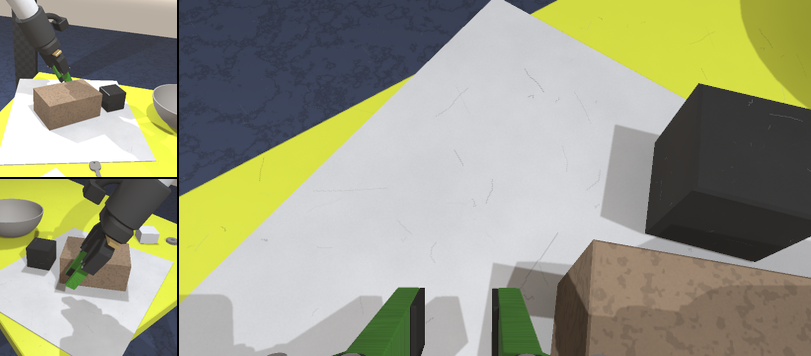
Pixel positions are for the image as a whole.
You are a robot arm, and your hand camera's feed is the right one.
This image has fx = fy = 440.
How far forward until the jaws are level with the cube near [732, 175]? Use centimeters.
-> 1.9 centimeters
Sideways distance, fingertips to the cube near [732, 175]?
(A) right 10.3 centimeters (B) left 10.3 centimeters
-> A
